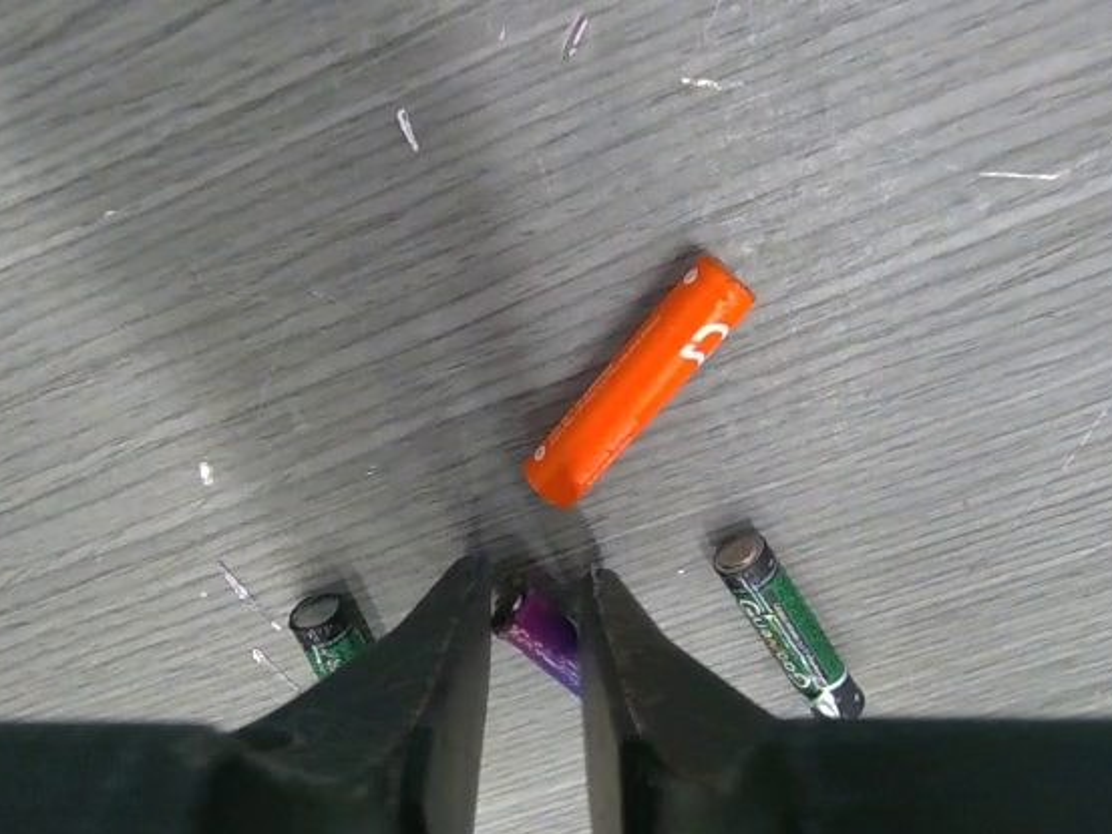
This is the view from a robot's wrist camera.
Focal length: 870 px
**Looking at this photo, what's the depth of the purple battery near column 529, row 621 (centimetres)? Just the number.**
15.0

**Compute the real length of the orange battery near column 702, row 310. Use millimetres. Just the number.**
43

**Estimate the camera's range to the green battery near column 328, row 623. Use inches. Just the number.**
5.8

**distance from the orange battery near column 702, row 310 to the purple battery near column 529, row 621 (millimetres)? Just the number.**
61

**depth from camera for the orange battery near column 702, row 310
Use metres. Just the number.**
0.121

